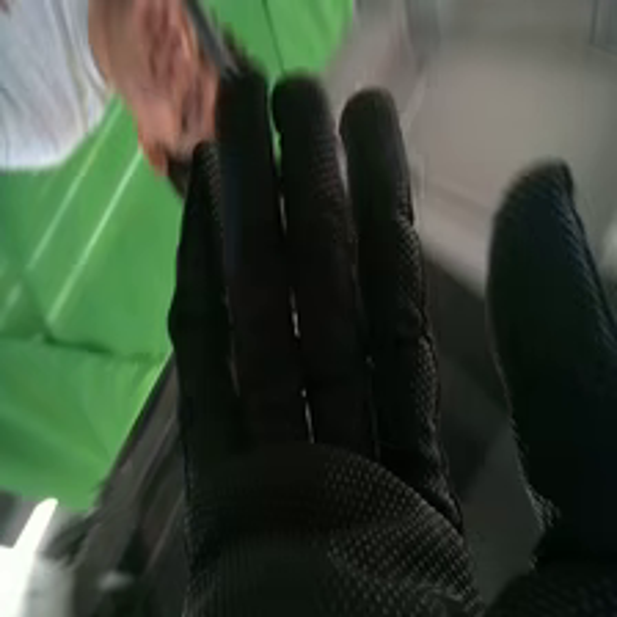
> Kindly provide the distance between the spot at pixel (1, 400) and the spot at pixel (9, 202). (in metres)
0.299
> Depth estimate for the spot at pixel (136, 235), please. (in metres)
0.957
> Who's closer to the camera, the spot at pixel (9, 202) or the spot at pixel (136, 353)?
spot at pixel (9, 202)
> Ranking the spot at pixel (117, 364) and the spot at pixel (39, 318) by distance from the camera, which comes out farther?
spot at pixel (117, 364)
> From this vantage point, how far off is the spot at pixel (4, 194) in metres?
0.760
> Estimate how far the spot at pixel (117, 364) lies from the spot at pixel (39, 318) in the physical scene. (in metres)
0.204
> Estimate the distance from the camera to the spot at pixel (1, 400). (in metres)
0.819
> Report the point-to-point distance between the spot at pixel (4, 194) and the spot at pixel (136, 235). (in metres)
0.292
